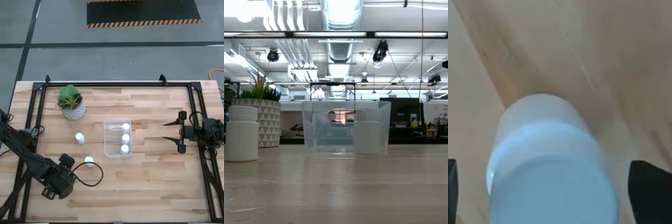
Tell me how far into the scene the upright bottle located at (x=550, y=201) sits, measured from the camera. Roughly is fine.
About 0.10 metres from the camera.
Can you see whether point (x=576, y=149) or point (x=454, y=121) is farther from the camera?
Point (x=454, y=121) is farther.
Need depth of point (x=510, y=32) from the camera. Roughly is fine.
Estimated at 0.16 metres.
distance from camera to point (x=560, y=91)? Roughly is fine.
Around 0.17 metres.
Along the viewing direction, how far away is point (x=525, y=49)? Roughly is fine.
Point (x=525, y=49) sits about 0.16 metres away.
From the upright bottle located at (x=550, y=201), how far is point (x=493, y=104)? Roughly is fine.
It comes to 0.07 metres.
